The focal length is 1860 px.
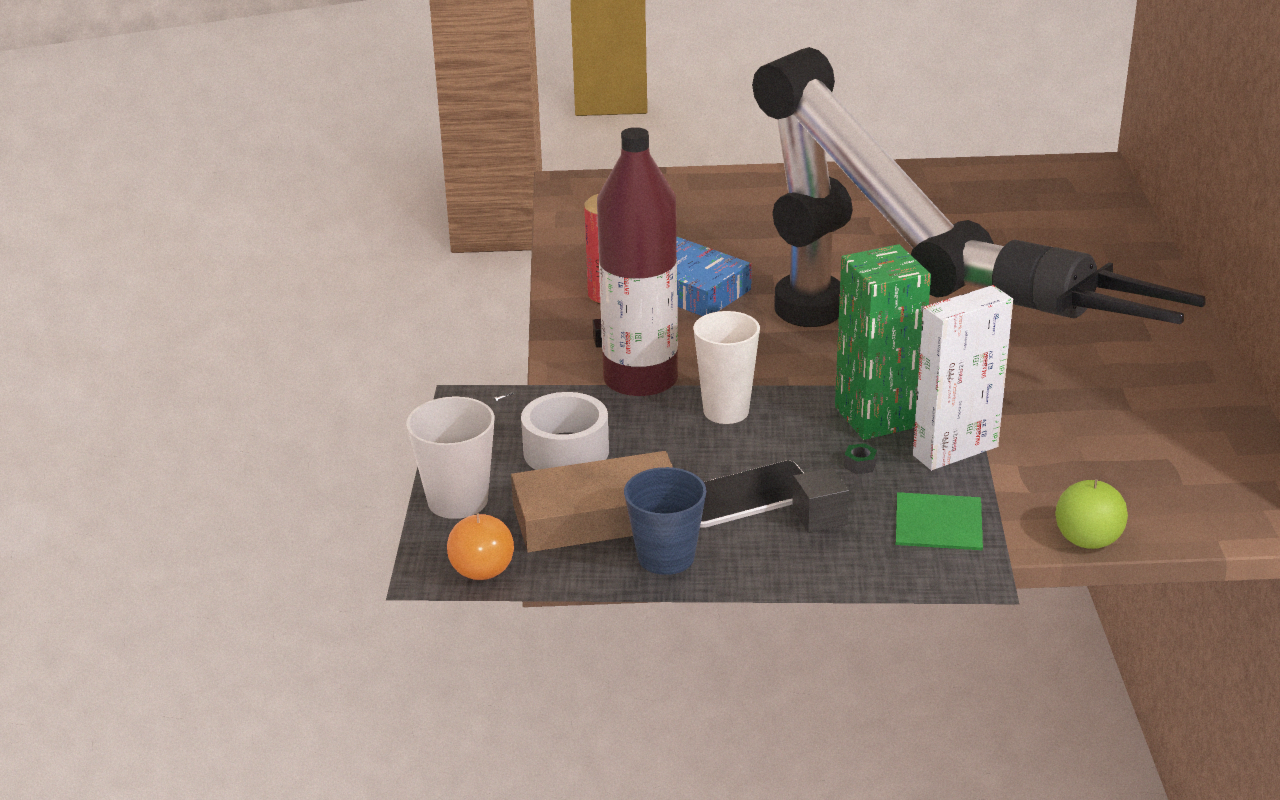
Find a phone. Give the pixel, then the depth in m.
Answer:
(749, 493), 1.966 m

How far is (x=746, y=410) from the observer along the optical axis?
2098 millimetres

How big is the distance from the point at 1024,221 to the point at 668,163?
6.091 feet

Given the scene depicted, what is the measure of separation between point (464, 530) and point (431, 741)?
0.919 m

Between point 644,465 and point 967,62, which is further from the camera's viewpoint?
point 967,62

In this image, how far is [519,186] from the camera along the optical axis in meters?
3.840

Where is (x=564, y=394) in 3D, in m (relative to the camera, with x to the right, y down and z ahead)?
(-0.084, -0.006, 2.064)

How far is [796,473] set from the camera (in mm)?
1995

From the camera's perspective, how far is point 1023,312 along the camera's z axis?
2290mm

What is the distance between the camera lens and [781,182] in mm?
2608

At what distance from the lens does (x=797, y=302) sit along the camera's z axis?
2.255 meters

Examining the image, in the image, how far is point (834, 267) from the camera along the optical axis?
94.35 inches

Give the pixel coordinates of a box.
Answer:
(880, 339)

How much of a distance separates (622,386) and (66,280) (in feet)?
6.844

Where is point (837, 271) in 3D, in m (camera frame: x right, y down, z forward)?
(0.254, -0.165, 2.387)

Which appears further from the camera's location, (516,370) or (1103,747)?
(516,370)

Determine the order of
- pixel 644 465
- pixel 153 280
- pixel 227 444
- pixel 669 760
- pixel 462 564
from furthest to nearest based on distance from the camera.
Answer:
pixel 153 280, pixel 227 444, pixel 669 760, pixel 644 465, pixel 462 564

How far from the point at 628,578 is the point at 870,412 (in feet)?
1.185

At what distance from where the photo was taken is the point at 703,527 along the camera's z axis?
192.8 centimetres
